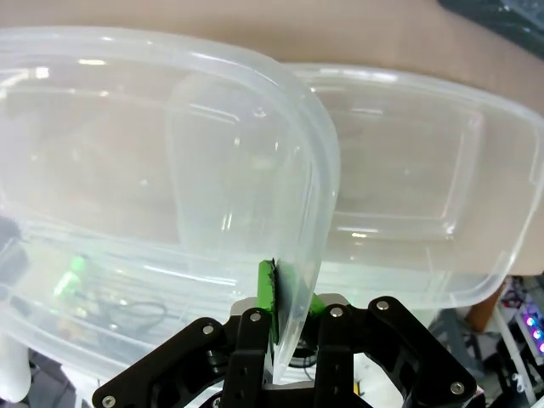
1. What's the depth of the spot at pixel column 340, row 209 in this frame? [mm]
Roughly 350 mm.
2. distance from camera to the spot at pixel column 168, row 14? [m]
Looks like 0.261 m.
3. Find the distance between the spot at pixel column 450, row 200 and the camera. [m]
It's 0.327 m away.
